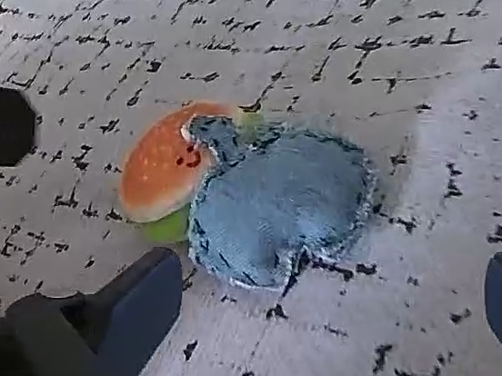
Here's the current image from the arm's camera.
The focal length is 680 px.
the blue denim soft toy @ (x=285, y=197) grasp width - 6.1 centimeters.
